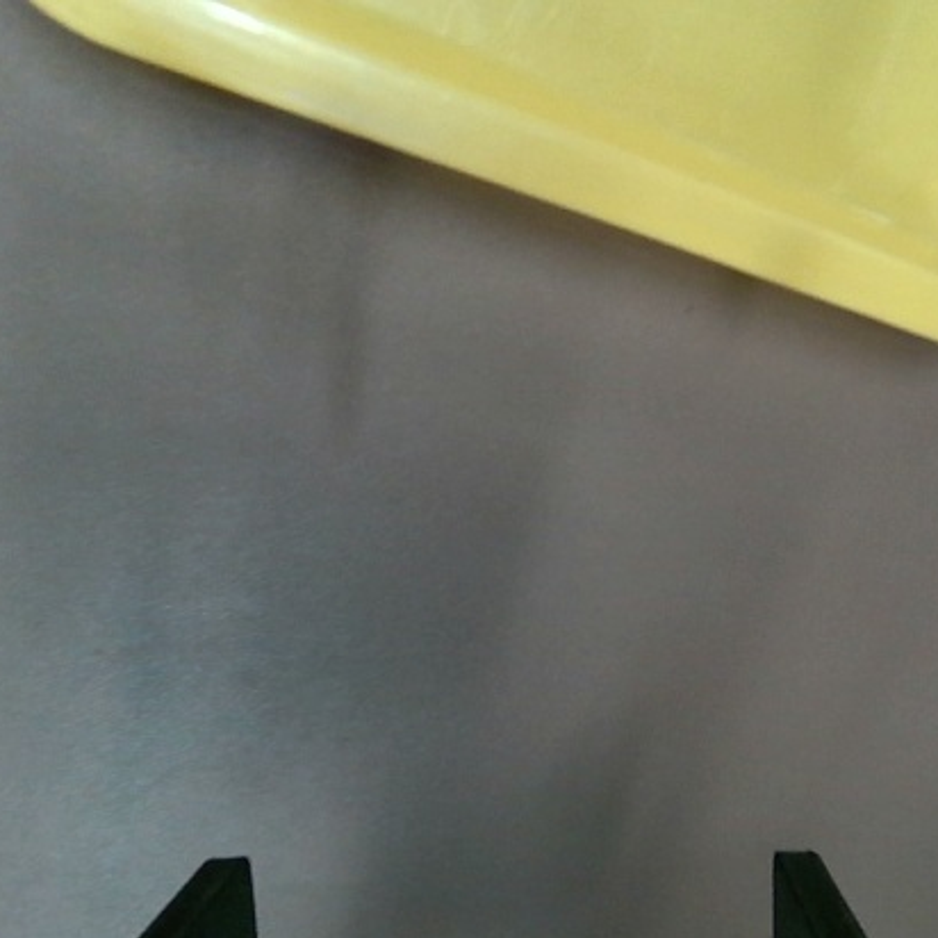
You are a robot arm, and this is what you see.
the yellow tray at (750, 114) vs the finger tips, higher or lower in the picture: higher
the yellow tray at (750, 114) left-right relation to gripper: right
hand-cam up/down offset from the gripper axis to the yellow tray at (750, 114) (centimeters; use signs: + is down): -15.8
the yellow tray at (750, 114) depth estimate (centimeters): 21.1
